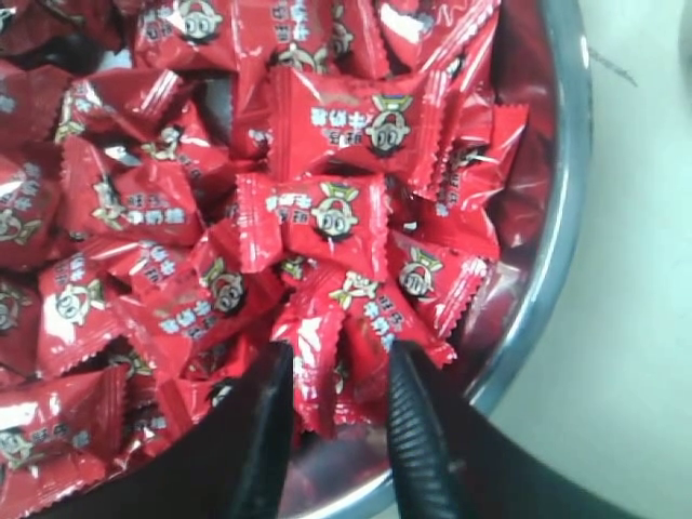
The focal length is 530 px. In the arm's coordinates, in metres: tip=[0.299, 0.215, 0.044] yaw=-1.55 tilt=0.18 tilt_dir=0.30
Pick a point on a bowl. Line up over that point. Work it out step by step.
Bowl: pixel (340, 478)
Spot straight below the gripper: (344, 346)
Error right in the picture ≈ -0.001 m
Error up in the picture ≈ -0.046 m
Picture right, in the arm's axes = (cos(yaw), sin(yaw)) = (cos(-1.55), sin(-1.55)) = (0.021, -1.000)
Picture up, in the arm's axes = (-sin(yaw), cos(yaw)) = (1.000, 0.021)
Move = error right × picture right + error up × picture up = -0.001 × (0.021, -1.000) + (-0.046) × (1.000, 0.021) = (-0.046, 0.000) m
Goal = tip + move = (0.299, 0.215) + (-0.046, 0.000) = (0.253, 0.215) m
Distance to move = √((-0.046)² + 0.000²) = 0.046 m
Lined up to begin with (within 0.02 m)? 0.046 ≥ 0.02, so no
